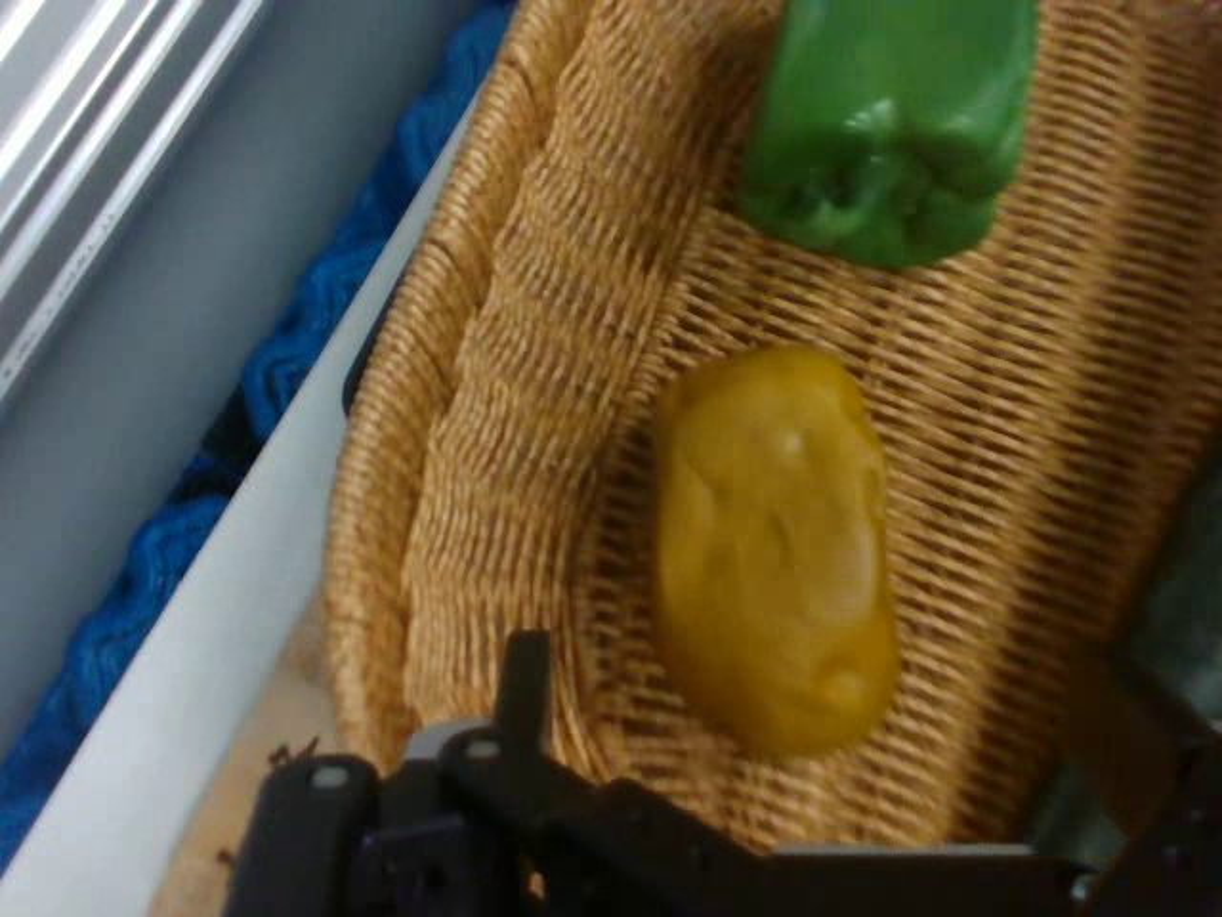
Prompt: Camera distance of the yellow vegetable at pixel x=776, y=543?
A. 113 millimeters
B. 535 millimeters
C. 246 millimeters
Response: C

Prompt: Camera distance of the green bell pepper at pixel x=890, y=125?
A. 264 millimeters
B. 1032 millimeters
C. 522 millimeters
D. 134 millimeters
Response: A

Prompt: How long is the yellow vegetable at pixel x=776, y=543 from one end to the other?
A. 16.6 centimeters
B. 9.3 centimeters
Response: B

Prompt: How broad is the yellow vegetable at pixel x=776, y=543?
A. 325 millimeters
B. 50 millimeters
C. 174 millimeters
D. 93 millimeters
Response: B

